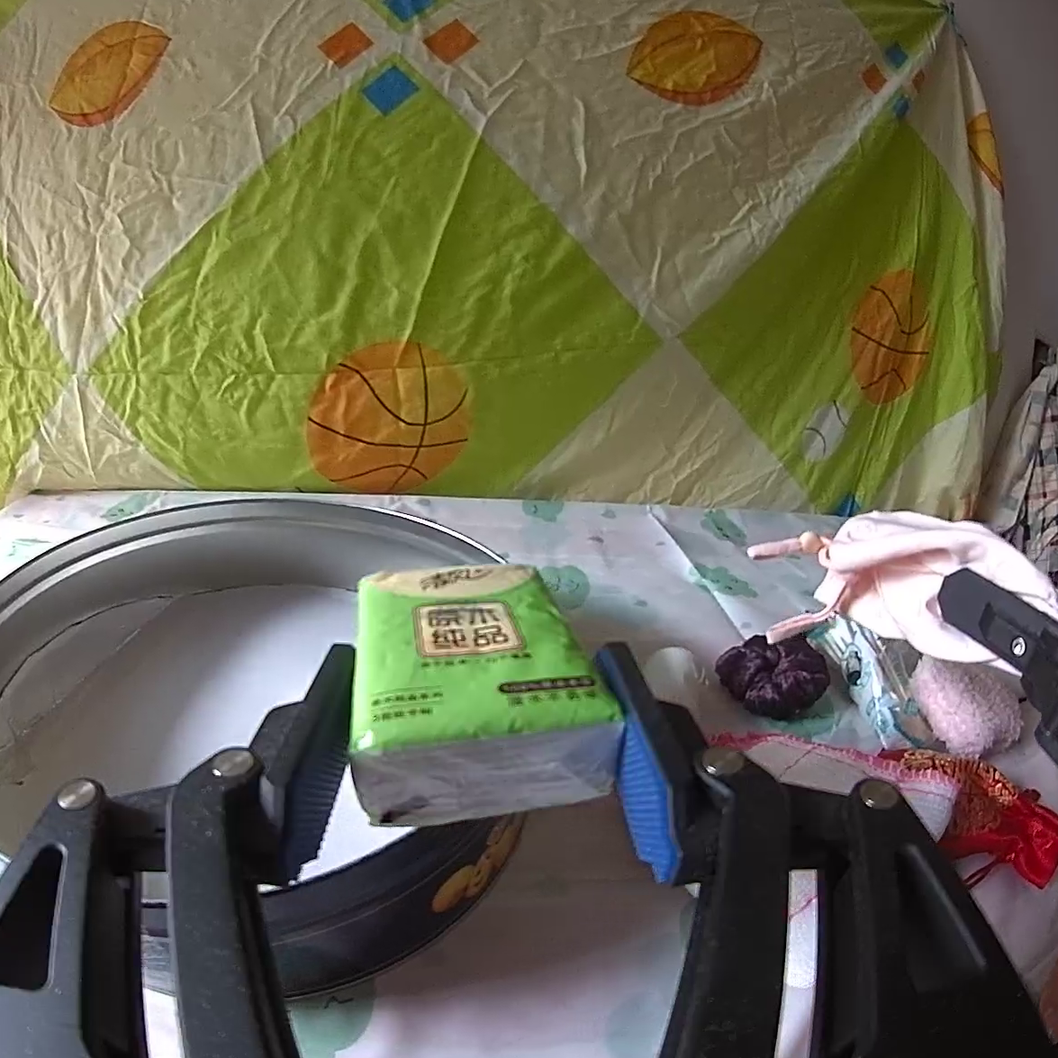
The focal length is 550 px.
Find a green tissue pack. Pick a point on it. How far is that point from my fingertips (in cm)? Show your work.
Where the fingertips would meet: at (476, 660), depth ≈ 13.1 cm
Green tissue pack: at (481, 708), depth ≈ 9.1 cm
Ahead = object depth - fingertip depth = 9.1 - 13.1 = -4.0 cm
Right of the fingertips ≈ 0.1 cm
Down from the fingertips ≈ -0.2 cm
Distance = √(ahead² + right² + down²) = √((-4.0)² + 0.1² + (-0.2)²) = 4.0 cm
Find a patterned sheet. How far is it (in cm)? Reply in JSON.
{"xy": [530, 983], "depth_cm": 12.5}
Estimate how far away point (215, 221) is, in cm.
38.1
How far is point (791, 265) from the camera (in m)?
0.434
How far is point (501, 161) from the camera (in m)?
0.383
